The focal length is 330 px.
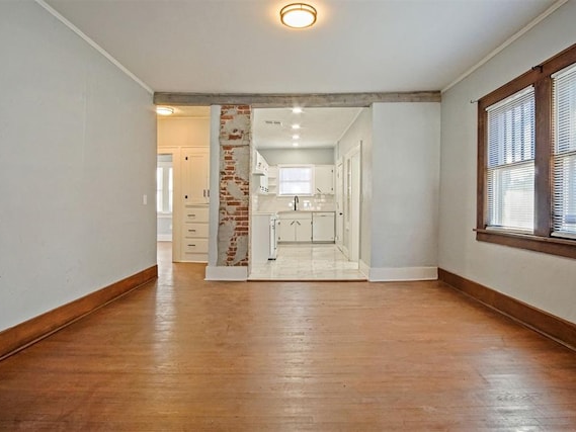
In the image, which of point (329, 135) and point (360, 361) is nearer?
point (360, 361)

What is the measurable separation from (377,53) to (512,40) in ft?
4.07

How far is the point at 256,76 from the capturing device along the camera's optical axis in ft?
13.2

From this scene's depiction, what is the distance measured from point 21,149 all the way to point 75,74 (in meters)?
1.02

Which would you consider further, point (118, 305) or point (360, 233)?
point (360, 233)

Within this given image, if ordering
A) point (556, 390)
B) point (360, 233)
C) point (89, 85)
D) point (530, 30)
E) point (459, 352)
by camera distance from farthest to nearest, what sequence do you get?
point (360, 233) → point (89, 85) → point (530, 30) → point (459, 352) → point (556, 390)

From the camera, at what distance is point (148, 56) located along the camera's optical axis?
355 cm

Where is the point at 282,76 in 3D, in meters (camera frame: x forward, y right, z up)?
(4.02, -0.06, 1.70)

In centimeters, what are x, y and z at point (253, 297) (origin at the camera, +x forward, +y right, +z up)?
(380, -39, -94)

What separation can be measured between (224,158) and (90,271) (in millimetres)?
2242

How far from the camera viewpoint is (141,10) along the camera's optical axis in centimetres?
270

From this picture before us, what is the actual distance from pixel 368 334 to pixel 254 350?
941 mm

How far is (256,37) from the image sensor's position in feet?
10.2

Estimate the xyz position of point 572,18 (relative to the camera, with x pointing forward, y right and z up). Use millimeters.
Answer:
(2360, 2111, 1464)

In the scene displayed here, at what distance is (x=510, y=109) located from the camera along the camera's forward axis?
3.12 meters

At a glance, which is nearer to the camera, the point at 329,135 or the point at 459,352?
the point at 459,352

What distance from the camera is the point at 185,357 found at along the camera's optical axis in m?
2.28

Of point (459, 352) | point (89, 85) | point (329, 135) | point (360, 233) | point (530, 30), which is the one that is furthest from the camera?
point (329, 135)

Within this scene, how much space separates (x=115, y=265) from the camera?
150 inches

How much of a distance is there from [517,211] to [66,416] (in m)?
3.72

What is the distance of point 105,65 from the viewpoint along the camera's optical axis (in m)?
3.56

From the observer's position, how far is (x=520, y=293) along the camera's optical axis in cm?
292

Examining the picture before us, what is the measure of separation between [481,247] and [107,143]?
13.9ft
